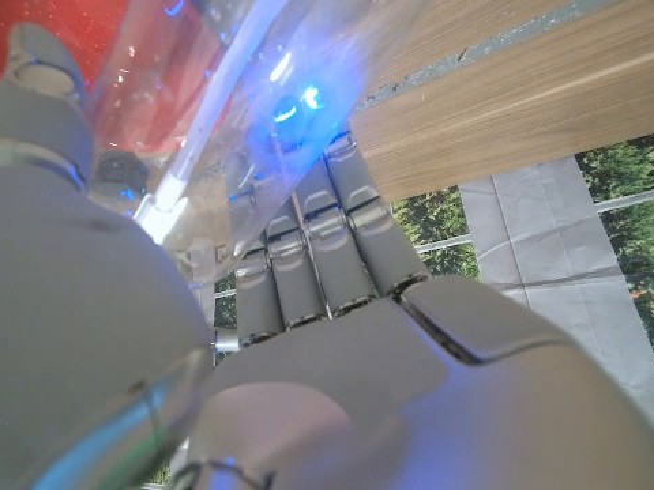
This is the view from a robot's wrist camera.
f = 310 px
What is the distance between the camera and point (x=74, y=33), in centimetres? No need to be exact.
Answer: 21
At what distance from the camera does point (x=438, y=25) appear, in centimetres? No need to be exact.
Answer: 26
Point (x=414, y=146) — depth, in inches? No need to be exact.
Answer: 17
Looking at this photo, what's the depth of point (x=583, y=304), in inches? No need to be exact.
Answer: 17
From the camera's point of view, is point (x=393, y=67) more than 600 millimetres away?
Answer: No.
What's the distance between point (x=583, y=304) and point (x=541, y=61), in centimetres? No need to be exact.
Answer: 29
